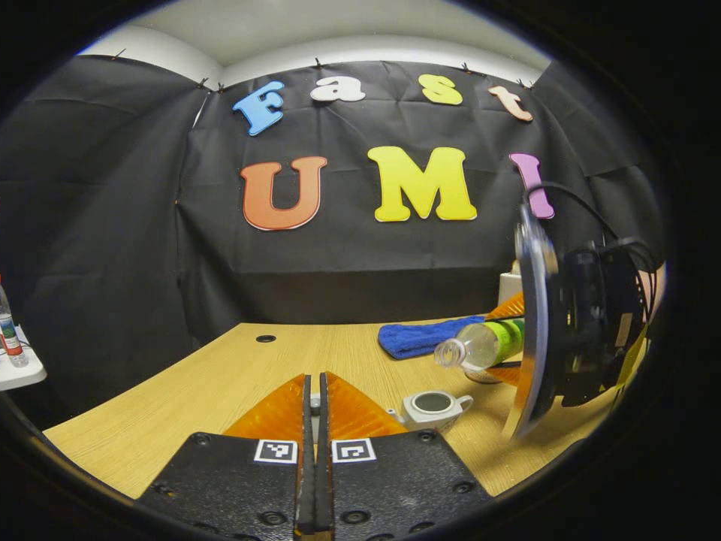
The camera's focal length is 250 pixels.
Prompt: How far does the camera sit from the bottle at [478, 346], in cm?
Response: 20.2 centimeters

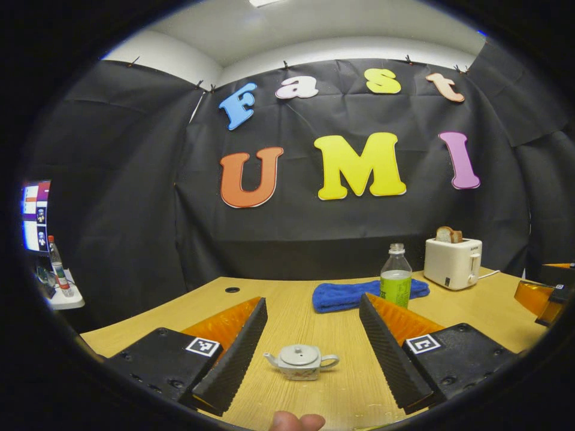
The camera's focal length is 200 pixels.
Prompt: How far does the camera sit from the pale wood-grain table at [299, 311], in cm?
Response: 44.1 centimeters

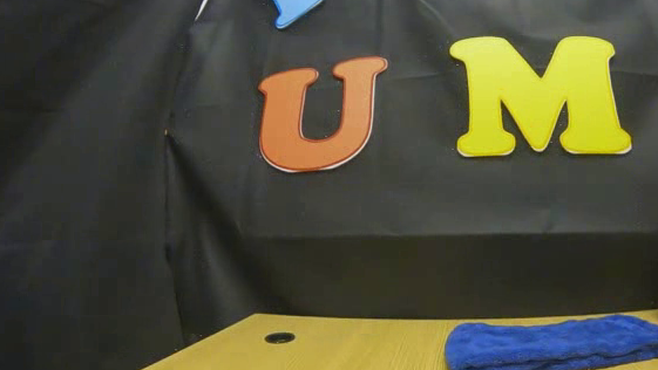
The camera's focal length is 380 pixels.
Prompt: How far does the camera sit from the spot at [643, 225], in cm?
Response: 49.2 centimeters

